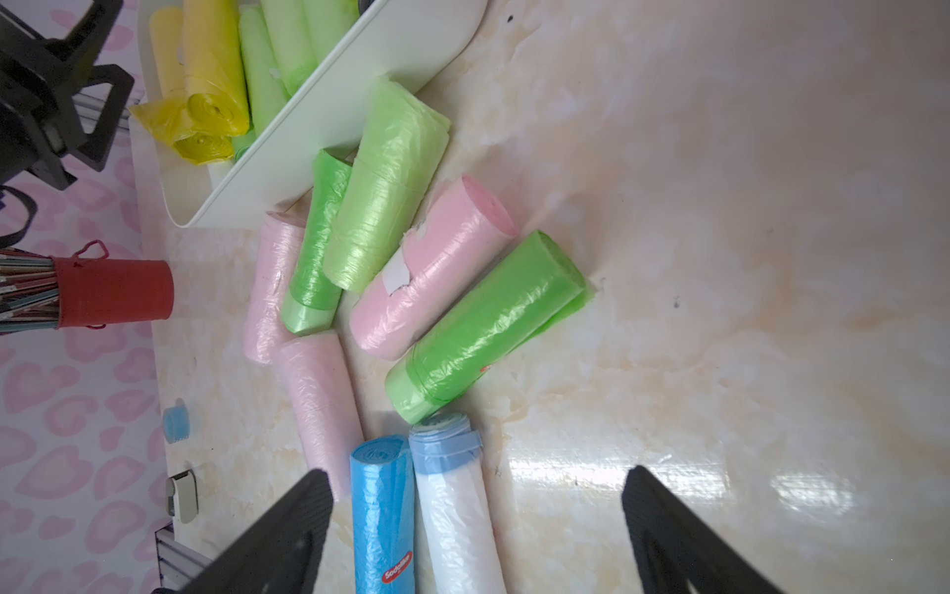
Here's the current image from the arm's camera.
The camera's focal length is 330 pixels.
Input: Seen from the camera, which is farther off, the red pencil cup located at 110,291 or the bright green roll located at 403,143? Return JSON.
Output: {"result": "red pencil cup"}
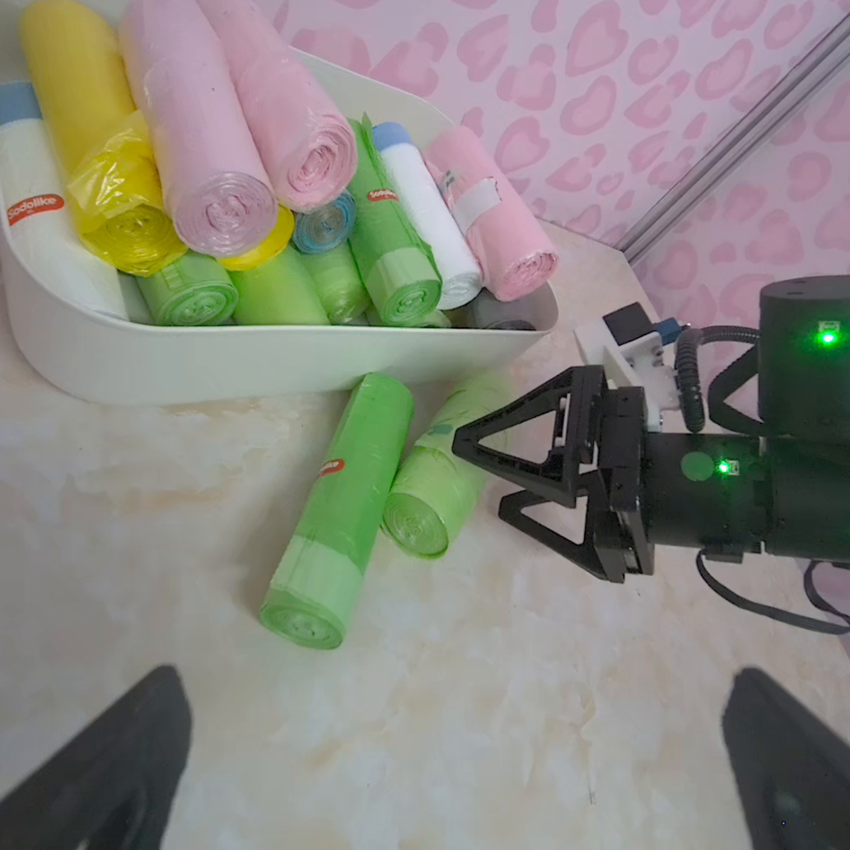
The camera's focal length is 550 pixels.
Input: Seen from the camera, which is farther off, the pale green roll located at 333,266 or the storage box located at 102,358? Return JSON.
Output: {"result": "pale green roll"}
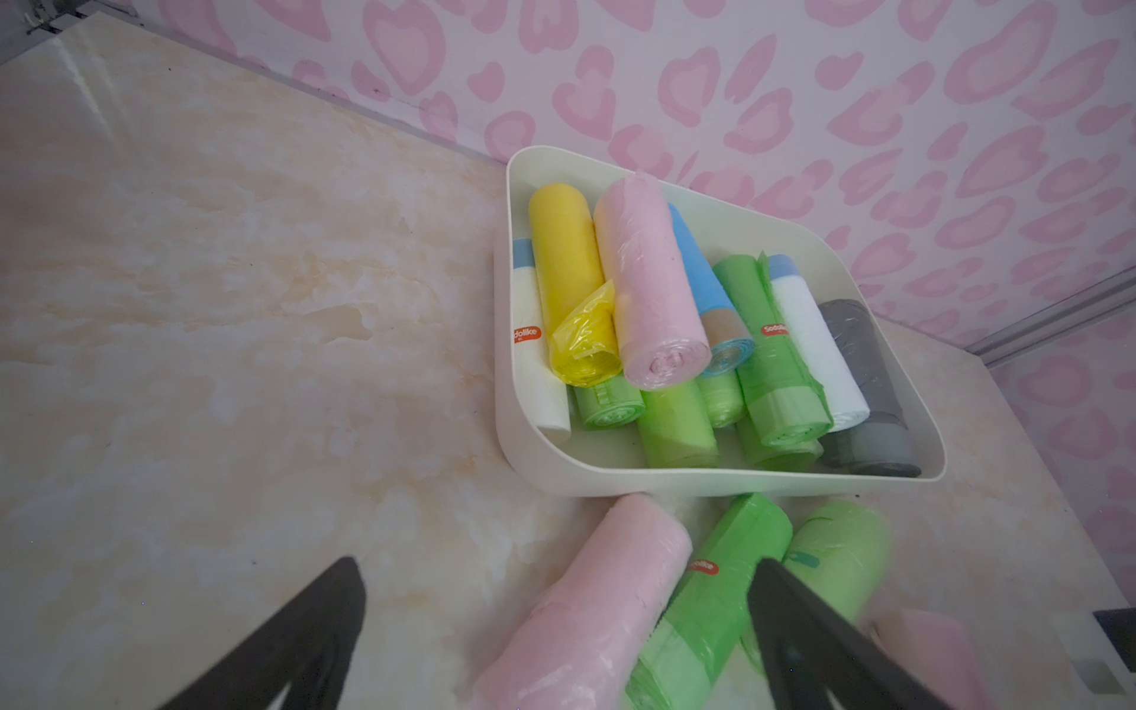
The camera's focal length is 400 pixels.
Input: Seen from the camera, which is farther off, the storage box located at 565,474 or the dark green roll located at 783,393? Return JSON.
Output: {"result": "dark green roll"}
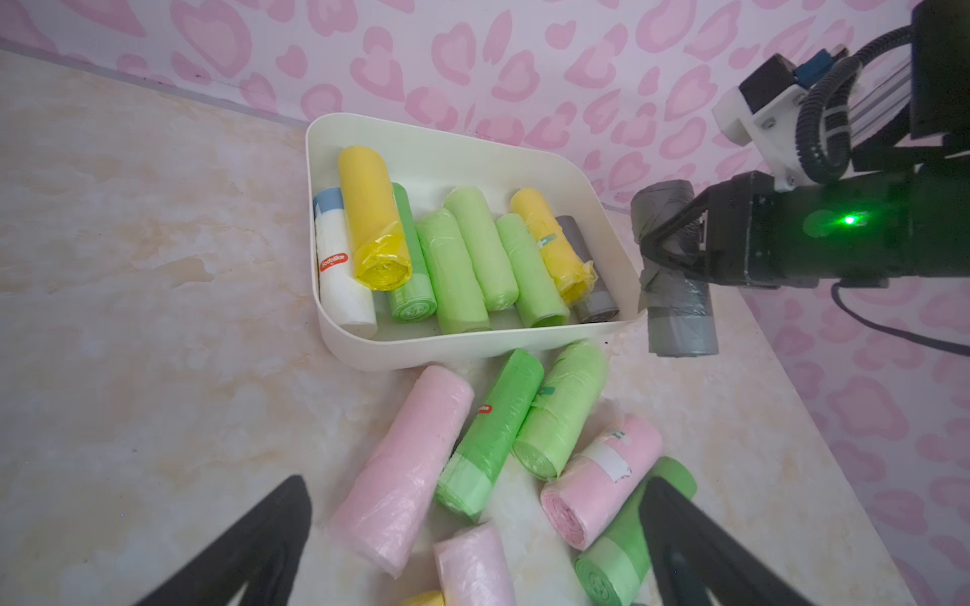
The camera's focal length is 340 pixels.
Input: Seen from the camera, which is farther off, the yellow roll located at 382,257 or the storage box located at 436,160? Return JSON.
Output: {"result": "storage box"}
